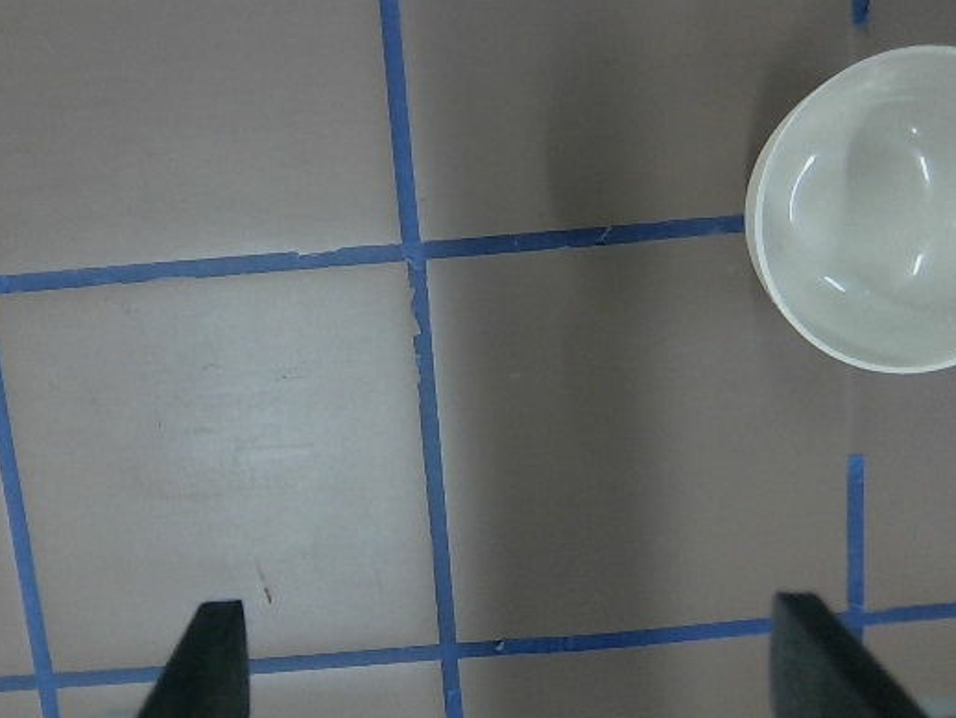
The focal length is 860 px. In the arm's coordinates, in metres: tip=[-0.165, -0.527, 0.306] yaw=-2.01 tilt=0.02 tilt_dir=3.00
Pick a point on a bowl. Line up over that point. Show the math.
Bowl: at (884, 189)
Where the gripper would land: (460, 337)
Gap right in the image ≈ 0.227 m
Gap up in the image ≈ 0.076 m
Image right, in the arm's axes = (cos(yaw), sin(yaw)) = (cos(-2.01), sin(-2.01)) = (-0.425, -0.905)
Image up, in the arm's axes = (-sin(yaw), cos(yaw)) = (0.905, -0.425)
Move = gap right · image right + gap up · image up = 0.227 · (-0.425, -0.905) + 0.076 · (0.905, -0.425) = (-0.028, -0.238) m
New position = tip + move = (-0.165, -0.527) + (-0.028, -0.238) = (-0.193, -0.765) m
Length of the move = √((-0.028)² + (-0.238)²) = 0.240 m
Lined up before moving (within 0.02 m)? 0.240 ≥ 0.02, so no
